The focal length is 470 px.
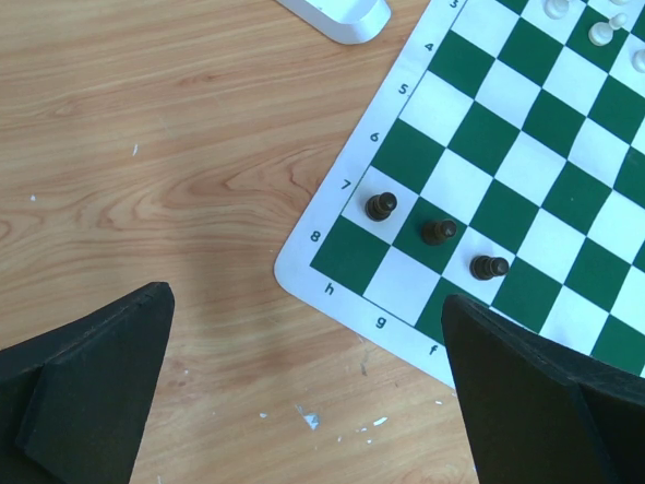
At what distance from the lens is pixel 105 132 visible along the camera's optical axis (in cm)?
27.7

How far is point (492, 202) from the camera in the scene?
0.309 m

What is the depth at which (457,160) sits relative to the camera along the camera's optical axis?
30.9 cm

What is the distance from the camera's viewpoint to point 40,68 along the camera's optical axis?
275 millimetres

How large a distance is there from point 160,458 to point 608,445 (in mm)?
255

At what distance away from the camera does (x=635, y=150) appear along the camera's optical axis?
0.330 meters

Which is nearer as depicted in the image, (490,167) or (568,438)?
(568,438)

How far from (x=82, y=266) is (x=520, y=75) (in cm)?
30.6

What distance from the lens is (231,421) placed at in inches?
10.72

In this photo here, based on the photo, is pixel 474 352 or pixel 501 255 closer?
pixel 474 352

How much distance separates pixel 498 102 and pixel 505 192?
0.061m

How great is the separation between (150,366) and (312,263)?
164 mm

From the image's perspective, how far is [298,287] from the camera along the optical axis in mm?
284

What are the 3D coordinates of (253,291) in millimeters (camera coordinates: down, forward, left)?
(29, 282, 41)

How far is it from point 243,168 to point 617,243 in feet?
0.827

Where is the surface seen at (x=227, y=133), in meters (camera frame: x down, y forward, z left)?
(-0.067, 0.289, 0.059)

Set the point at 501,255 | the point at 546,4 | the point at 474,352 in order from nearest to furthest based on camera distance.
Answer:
1. the point at 474,352
2. the point at 501,255
3. the point at 546,4

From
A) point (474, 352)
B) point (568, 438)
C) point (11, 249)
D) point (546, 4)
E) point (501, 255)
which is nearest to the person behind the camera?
point (568, 438)

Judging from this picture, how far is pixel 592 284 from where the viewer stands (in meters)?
0.314

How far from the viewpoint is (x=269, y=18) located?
0.300m

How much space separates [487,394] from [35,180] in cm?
26.9

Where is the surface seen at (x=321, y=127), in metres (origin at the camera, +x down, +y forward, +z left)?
(-0.072, 0.298, 0.001)
